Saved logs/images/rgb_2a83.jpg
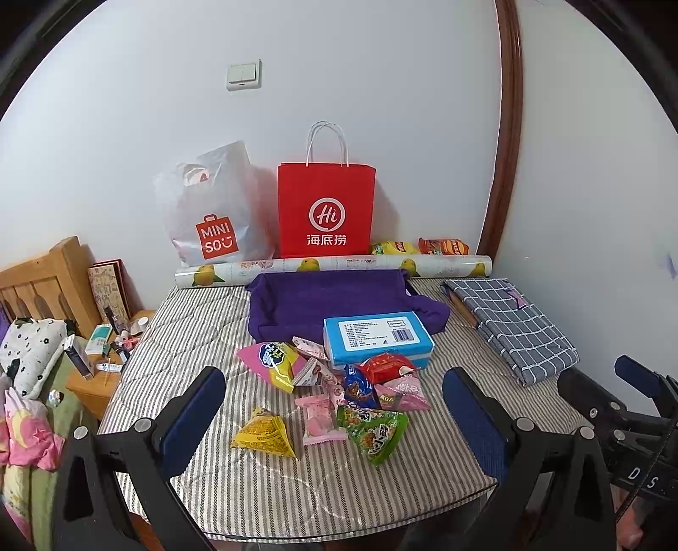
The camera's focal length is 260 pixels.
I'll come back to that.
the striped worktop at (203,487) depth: 8.3 inches
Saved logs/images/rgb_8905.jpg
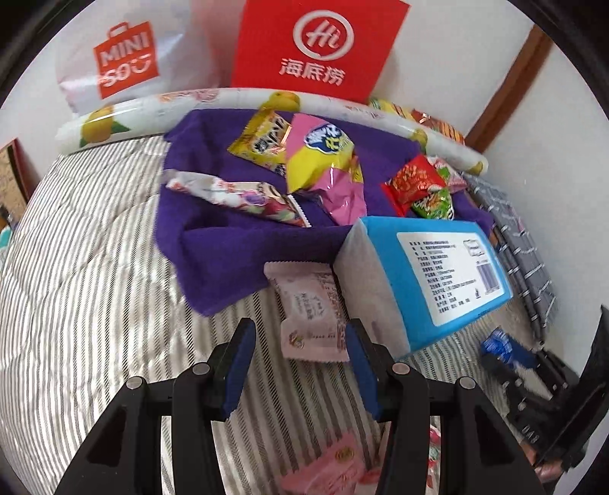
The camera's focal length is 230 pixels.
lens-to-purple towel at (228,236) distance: 5.2 inches
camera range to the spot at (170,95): 7.7 inches
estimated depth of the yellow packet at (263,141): 7.9 inches
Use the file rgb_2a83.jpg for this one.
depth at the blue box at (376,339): 14.7 inches
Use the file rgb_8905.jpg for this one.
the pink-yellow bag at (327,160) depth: 6.6 inches
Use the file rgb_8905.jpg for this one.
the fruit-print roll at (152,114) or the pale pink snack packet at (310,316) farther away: the fruit-print roll
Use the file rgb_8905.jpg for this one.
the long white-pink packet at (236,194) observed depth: 5.7 inches
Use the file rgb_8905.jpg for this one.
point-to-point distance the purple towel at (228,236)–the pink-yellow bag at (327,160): 3.8 inches
